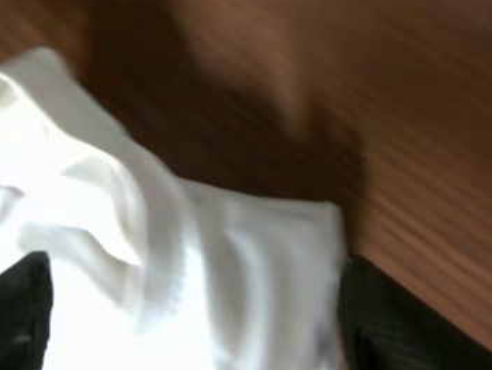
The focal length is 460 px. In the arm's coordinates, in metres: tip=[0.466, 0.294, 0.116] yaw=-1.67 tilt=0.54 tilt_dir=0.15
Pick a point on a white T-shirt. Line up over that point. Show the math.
White T-shirt: at (172, 252)
Going straight down, the gripper lands at: (220, 247)
Error right in the picture ≈ -0.014 m
Error up in the picture ≈ 0.000 m
Picture right, in the arm's axes = (cos(yaw), sin(yaw)) = (cos(-1.67), sin(-1.67)) = (-0.099, -0.995)
Picture up, in the arm's axes = (-sin(yaw), cos(yaw)) = (0.995, -0.099)
Move = error right · picture right + error up · picture up = -0.014 · (-0.099, -0.995) + 0.000 · (0.995, -0.099) = (0.001, 0.014) m
Target = tip + move = (0.466, 0.294) + (0.001, 0.014) = (0.467, 0.308) m
Distance to move = √(0.001² + 0.014²) = 0.014 m
Lined up to begin with (within 0.02 m)? 0.014 < 0.02, so yes
